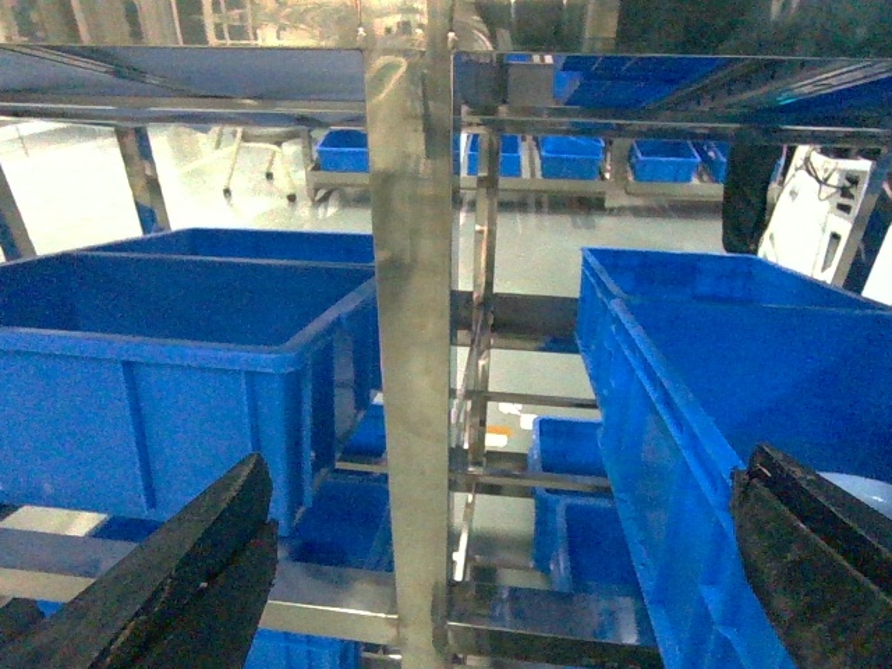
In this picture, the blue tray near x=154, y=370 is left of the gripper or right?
Left.
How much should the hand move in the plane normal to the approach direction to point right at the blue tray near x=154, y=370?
Left by 24.3 cm, then down by 16.4 cm.
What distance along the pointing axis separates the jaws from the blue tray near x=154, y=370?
Around 28.9 cm.
